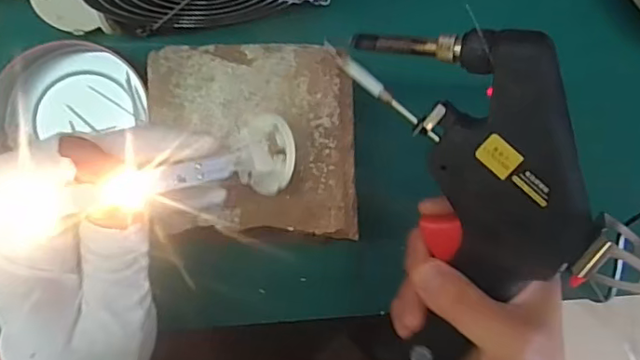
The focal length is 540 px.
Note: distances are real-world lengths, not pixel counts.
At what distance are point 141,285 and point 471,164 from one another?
0.147 meters

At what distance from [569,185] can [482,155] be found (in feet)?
0.135

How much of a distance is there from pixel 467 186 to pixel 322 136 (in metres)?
0.084

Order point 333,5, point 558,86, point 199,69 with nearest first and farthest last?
point 558,86
point 199,69
point 333,5

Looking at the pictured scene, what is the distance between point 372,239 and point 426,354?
8.3 cm

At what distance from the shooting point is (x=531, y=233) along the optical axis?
9.39 inches

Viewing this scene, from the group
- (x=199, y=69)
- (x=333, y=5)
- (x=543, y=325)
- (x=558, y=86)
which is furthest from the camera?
(x=333, y=5)

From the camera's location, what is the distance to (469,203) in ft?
0.813

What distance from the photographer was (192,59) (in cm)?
29.7

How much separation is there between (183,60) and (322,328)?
0.174 metres

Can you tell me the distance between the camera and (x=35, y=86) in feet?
1.136

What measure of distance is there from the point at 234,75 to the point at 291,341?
0.159 metres

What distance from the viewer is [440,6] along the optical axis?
34.8 cm

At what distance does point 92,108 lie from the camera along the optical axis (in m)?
0.353

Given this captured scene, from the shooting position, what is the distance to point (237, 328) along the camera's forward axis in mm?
346

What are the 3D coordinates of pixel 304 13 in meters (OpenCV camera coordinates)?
(-0.008, -0.104, 0.338)

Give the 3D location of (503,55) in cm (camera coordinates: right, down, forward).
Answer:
(7.9, -5.4, 22.1)

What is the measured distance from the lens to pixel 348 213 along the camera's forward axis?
28.8 centimetres

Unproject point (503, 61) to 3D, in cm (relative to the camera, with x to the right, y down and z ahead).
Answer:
(8.0, -5.1, 22.2)

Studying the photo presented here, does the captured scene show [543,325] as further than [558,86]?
Yes

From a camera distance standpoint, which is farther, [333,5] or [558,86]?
[333,5]

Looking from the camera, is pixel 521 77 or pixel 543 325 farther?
pixel 543 325

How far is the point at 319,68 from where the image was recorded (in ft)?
0.952
